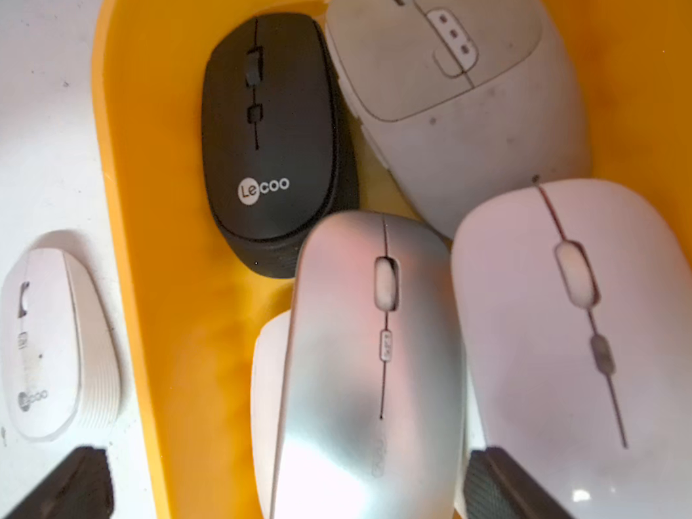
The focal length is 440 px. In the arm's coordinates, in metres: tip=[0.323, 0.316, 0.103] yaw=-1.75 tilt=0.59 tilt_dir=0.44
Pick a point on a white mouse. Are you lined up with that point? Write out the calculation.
White mouse: at (599, 367)
Going straight down, the gripper lands at: (348, 403)
Offset right in the picture ≈ 0.064 m
Offset up in the picture ≈ 0.018 m
Picture right, in the arm's axes = (cos(yaw), sin(yaw)) = (cos(-1.75), sin(-1.75)) = (-0.178, -0.984)
Picture up, in the arm's axes = (-sin(yaw), cos(yaw)) = (0.984, -0.178)
Move = offset right × picture right + offset up × picture up = 0.064 × (-0.178, -0.984) + 0.018 × (0.984, -0.178) = (0.006, -0.066) m
Goal = tip + move = (0.323, 0.316) + (0.006, -0.066) = (0.329, 0.250) m
Distance to move = √(0.006² + (-0.066)²) = 0.066 m
Lined up (within 0.02 m)? 0.066 ≥ 0.02, so no
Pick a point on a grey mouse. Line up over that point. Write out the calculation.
Grey mouse: at (367, 465)
Going straight down, the gripper lands at: (348, 403)
Offset right in the picture ≈ 0.005 m
Offset up in the picture ≈ -0.017 m
Picture right, in the arm's axes = (cos(yaw), sin(yaw)) = (cos(-1.75), sin(-1.75)) = (-0.178, -0.984)
Picture up, in the arm's axes = (-sin(yaw), cos(yaw)) = (0.984, -0.178)
Move = offset right × picture right + offset up × picture up = 0.005 × (-0.178, -0.984) + (-0.017) × (0.984, -0.178) = (-0.018, -0.002) m
Goal = tip + move = (0.323, 0.316) + (-0.018, -0.002) = (0.305, 0.314) m
Distance to move = √((-0.018)² + (-0.002)²) = 0.018 m
Lined up already (within 0.02 m)? 0.018 < 0.02, so yes
